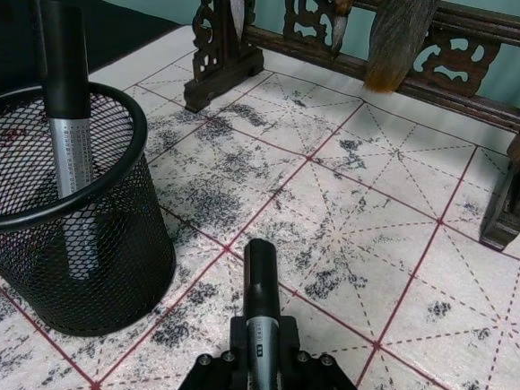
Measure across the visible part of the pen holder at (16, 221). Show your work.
Physical span ≈ 12.6 cm
Edge pixels: (34, 89), (87, 335)
Span in pixels = sqrt((87 - 34)^2 + (335 - 89)^2) = 252 px
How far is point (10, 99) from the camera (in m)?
0.17
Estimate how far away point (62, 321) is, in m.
0.17
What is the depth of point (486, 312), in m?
0.19
